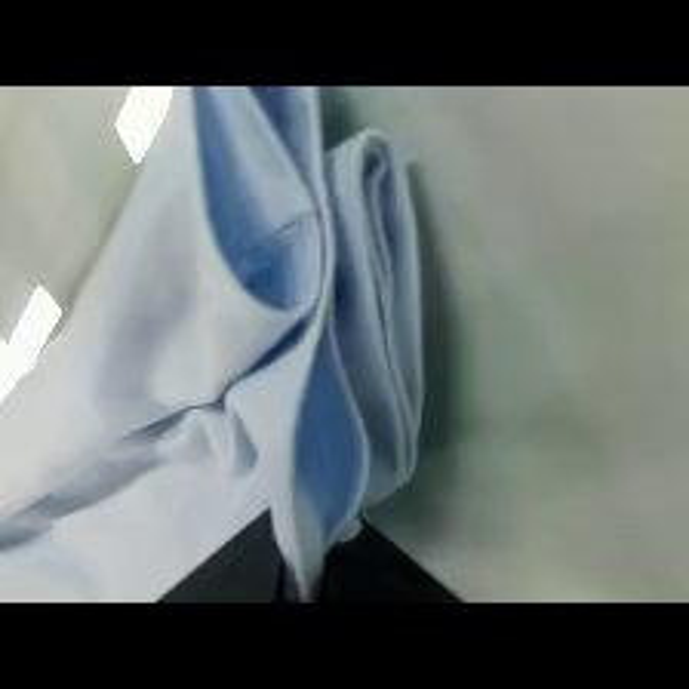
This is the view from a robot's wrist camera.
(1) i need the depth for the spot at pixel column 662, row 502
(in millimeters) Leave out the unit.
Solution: 122
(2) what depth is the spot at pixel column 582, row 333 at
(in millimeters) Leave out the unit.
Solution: 119
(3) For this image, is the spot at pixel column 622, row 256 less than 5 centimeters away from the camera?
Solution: no
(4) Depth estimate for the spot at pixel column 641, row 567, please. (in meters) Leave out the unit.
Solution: 0.13
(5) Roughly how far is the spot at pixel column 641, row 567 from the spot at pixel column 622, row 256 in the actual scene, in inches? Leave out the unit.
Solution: 2
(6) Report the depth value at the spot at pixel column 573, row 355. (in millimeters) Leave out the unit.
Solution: 122
